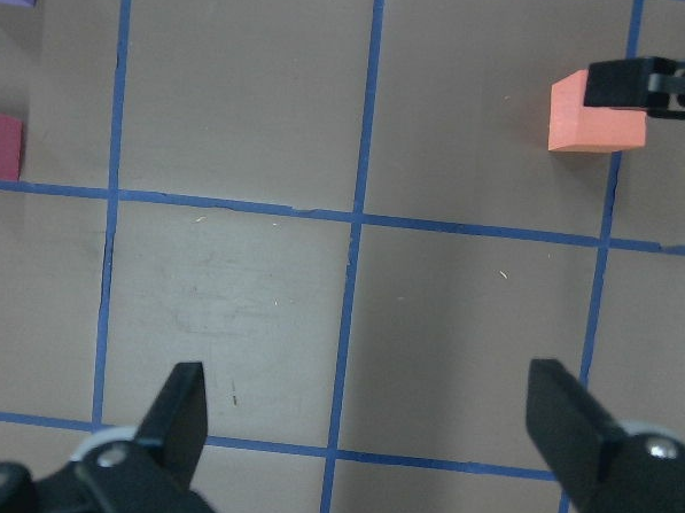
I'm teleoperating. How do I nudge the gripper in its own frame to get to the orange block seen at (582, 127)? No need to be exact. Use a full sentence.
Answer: For the jaws to reach the orange block seen at (582, 127), they need to travel 196mm to the right, 71mm up and 317mm forward.
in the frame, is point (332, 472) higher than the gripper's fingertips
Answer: No.
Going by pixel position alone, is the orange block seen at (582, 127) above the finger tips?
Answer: Yes.
